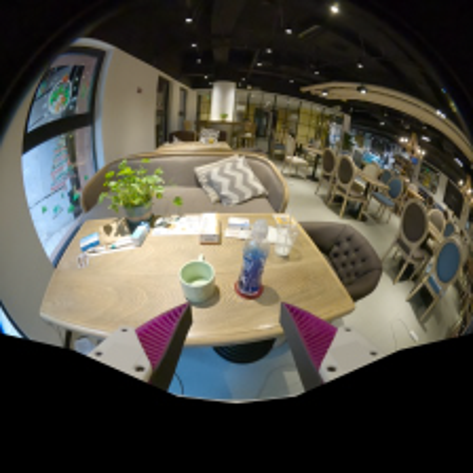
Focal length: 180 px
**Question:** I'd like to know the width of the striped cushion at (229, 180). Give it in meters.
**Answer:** 0.348m

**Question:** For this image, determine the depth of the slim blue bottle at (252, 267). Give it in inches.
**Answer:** 18.3in

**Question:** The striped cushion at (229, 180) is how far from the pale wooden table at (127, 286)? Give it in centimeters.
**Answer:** 120.9cm

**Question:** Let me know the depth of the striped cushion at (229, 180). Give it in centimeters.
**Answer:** 149.9cm

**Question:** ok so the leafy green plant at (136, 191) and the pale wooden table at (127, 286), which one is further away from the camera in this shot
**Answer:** the leafy green plant

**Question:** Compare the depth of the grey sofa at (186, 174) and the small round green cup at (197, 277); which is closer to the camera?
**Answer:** the small round green cup

